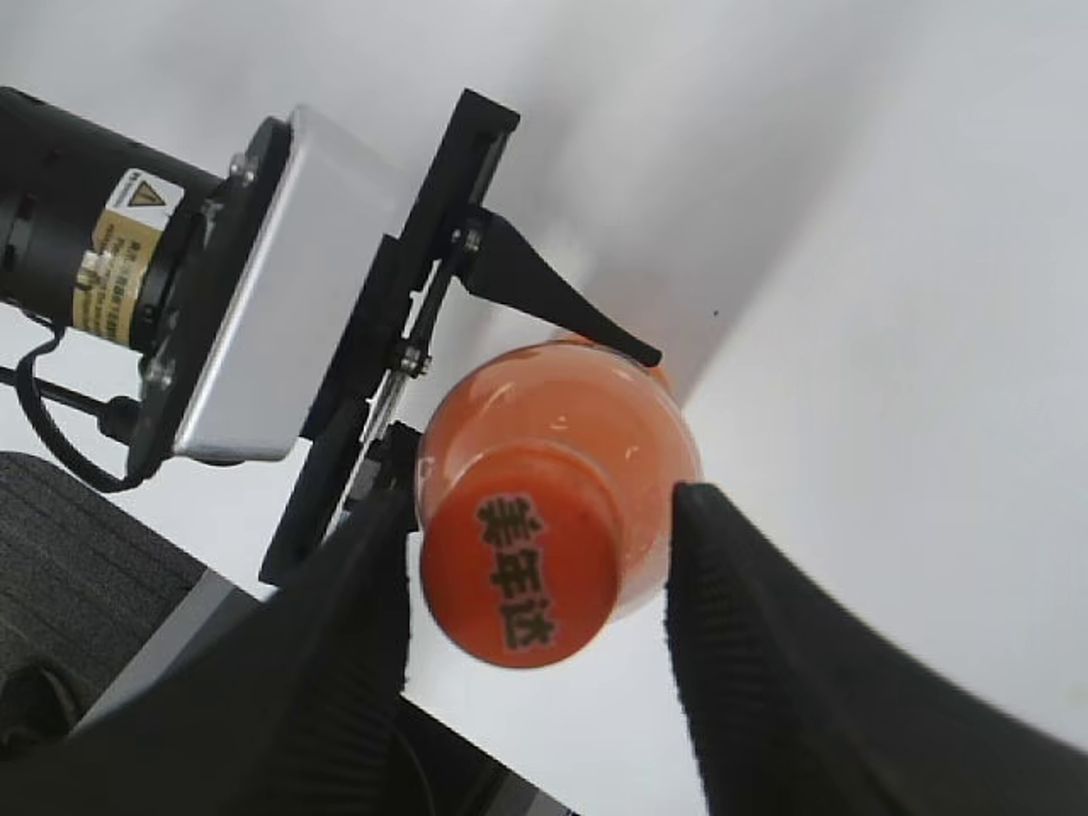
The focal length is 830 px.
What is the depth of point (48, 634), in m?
1.163
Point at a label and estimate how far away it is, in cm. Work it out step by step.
Pixel: (133, 220)
Edge pixels: (93, 332), (152, 175)
Size in the image = sqrt((152 - 93)^2 + (332 - 175)^2) = 168 px
True size: about 4.7 cm
Distance from the camera = focal length * true size / size in the image = 830 * 4.7 / 168 = 23.2 cm
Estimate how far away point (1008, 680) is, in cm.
33.9
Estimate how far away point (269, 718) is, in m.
0.067
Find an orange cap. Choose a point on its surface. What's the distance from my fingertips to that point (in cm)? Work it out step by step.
Where the fingertips would meet: at (539, 551), depth: about 12.1 cm
Orange cap: at (519, 561), depth: about 12.0 cm
Forward = object depth - fingertip depth = 12.0 - 12.1 = -0.1 cm
Right of the fingertips: about -0.3 cm
Down from the fingertips: about 0.1 cm
Distance = sqrt(forward^2 + right^2 + down^2) = sqrt((-0.1)^2 + (-0.3)^2 + 0.1^2) = 0.3 cm
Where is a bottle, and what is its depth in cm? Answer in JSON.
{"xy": [556, 451], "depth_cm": 13.0}
